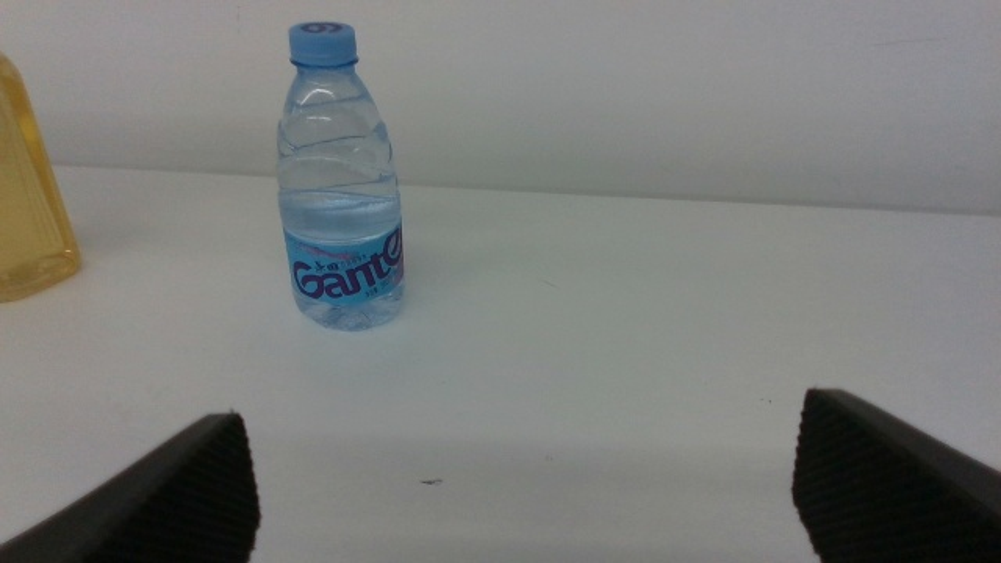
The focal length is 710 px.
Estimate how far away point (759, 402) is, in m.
0.380
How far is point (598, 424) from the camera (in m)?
0.359
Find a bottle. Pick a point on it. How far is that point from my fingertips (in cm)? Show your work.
Where the fingertips would meet: pixel (532, 475), depth ≈ 11.9 cm
Bottle: pixel (338, 193), depth ≈ 36.7 cm
Ahead = object depth − fingertip depth = 36.7 − 11.9 = 24.8 cm
Right of the fingertips ≈ -8.6 cm
Down from the fingertips ≈ -8.0 cm
Straight-line distance = √(ahead² + right² + down²) = √(24.8² + (-8.6)² + (-8.0)²) = 27.4 cm
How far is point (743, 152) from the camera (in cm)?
63.2
